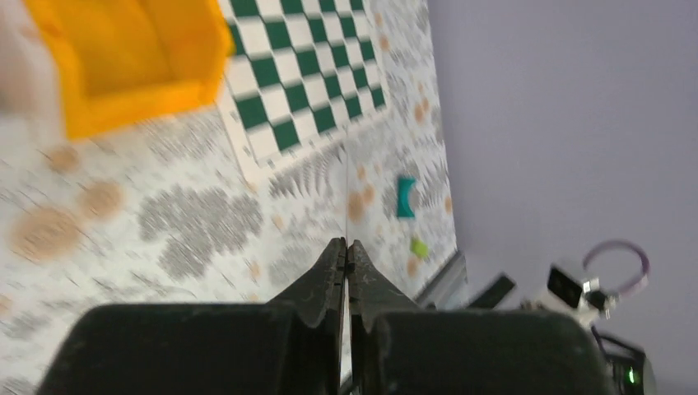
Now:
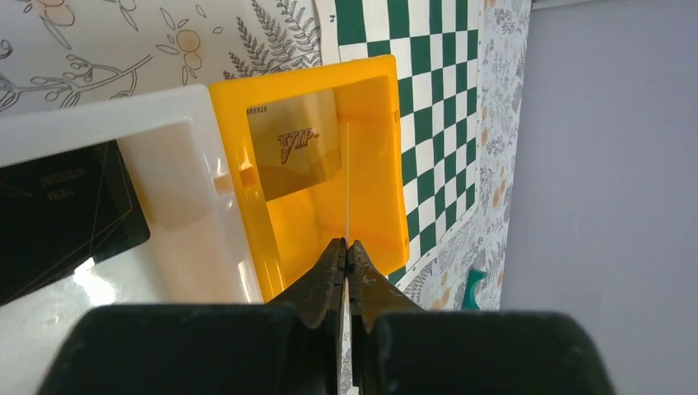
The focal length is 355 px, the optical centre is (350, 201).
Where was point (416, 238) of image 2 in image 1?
[307, 112]
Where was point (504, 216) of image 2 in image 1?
[436, 137]
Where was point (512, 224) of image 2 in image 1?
[450, 151]
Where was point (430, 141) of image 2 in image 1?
[302, 18]
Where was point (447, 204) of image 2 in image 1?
[344, 92]
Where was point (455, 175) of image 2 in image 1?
[349, 67]
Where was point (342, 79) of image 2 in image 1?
out of view
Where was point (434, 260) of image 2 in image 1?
[340, 146]
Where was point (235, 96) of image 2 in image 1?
out of view
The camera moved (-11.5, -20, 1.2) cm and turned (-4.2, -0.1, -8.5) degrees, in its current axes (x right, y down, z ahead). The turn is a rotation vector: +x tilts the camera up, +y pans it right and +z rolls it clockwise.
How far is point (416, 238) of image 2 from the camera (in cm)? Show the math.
Same point in image 1: (307, 112)
Lens distortion: small
Corrected for the turn = (307, 112) rotated by (4.2, 0.1, 8.5) degrees = (323, 78)
Parallax in y = 78 - 238 = -160 px
Pixels from centre = 78 - 201 = -123 px
Depth = (focal length × move down - pixels from centre × move ahead) / parallax = (355 × (-20) - (-123) × 1.2) / (-160) = (-7100 - (-147.6)) / (-160) = -6952.4 / (-160) = 43.5 cm
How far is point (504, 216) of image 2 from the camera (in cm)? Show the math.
Same point in image 1: (436, 137)
Lens distortion: small
Corrected for the turn = (436, 137) rotated by (4.2, 0.1, 8.5) degrees = (449, 124)
Parallax in y = 124 - 216 = -92 px
Pixels from centre = 124 - 201 = -77 px
Depth = (focal length × move down - pixels from centre × move ahead) / parallax = (355 × (-20) - (-77) × 1.2) / (-92) = (-7100 - (-92.4)) / (-92) = -7007.6 / (-92) = 76.2 cm
